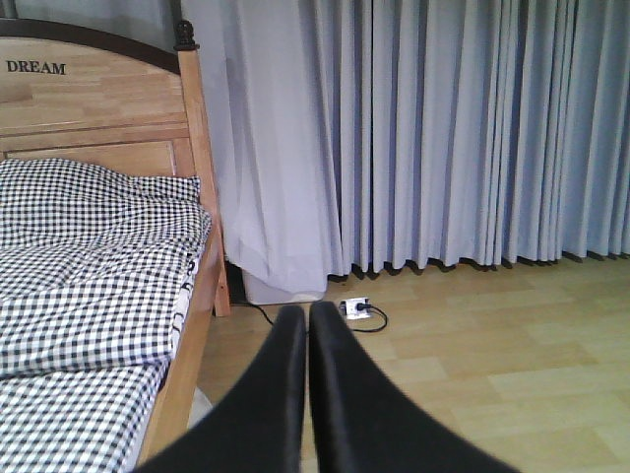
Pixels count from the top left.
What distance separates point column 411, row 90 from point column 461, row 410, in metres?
I'd say 1.205 m.
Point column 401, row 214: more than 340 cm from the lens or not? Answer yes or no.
No.
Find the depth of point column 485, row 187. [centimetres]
Maybe 209.3 cm.
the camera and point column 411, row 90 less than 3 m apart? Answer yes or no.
Yes.
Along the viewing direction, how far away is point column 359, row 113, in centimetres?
Depth: 198.4 cm.
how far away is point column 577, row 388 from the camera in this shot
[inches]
Roughly 58.3 in from the viewpoint.
